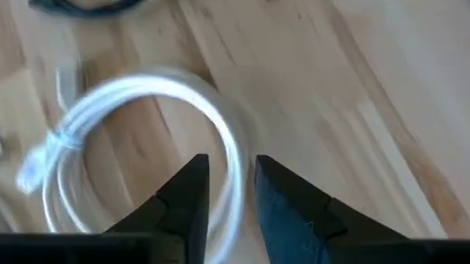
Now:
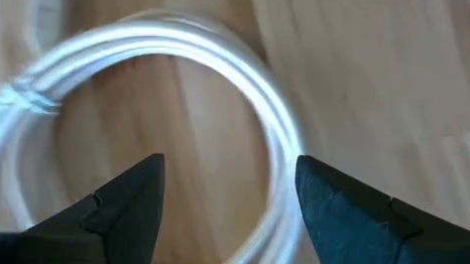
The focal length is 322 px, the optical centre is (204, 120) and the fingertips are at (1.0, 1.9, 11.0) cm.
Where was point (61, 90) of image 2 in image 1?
[84, 132]
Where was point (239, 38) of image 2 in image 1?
[195, 74]
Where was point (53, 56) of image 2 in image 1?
[75, 109]
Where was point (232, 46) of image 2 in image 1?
[191, 81]
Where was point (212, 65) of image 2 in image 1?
[181, 97]
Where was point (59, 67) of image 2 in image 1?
[81, 116]
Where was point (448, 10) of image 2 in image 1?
[330, 24]
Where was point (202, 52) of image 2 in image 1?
[173, 89]
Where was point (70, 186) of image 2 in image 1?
[101, 195]
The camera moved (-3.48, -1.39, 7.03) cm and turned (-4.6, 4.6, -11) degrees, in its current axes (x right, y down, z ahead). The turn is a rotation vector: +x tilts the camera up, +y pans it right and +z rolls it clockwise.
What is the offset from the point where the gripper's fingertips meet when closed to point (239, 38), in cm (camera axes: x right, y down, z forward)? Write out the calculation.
In image 1: (195, 74)
Lens distortion: small
Corrected for the turn = (195, 74) rotated by (4.6, -4.6, 11) degrees = (180, 44)
Shift in x = 180 - 239 = -59 px
Pixels from centre = 180 - 204 = -24 px
Depth = (focal length × move right - pixels from centre × move ahead) / shift = (322 × (-3.48) - (-24) × 7.03) / (-59) = (-1120.56 - (-168.72)) / (-59) = -951.84 / (-59) = 16.1 cm
Right of the camera = (x - centre x) × depth / focal length = (239 - 204) × 16.1 / 322 = 1.8 cm
Down from the camera = (y - centre y) × depth / focal length = (38 - 120) × 16.1 / 322 = -4.1 cm
Offset = (right, down, depth) - fingertips = (1.8, -4.1, 16.1) - (1.0, 1.9, 11.0) = (0.8, -6.0, 5.1) cm
Between the fingers? no
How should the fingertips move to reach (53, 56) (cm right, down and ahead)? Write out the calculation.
In image 1: (75, 109)
Lens distortion: small
Corrected for the turn = (75, 109) rotated by (4.6, -4.6, 11) degrees = (50, 54)
Shift in x = 50 - 53 = -3 px, too small to triangulate
Depth by eye ≈ 13.8 cm
Right of the camera = (x - centre x) × depth / focal length = (53 - 204) × 13.8 / 322 = -6.5 cm
Down from the camera = (y - centre y) × depth / focal length = (56 - 120) × 13.8 / 322 = -2.7 cm
Offset = (right, down, depth) - fingertips = (-6.5, -2.7, 13.8) - (1.0, 1.9, 11.0) = (-7.5, -4.6, 2.8) cm
Between the fingers? no
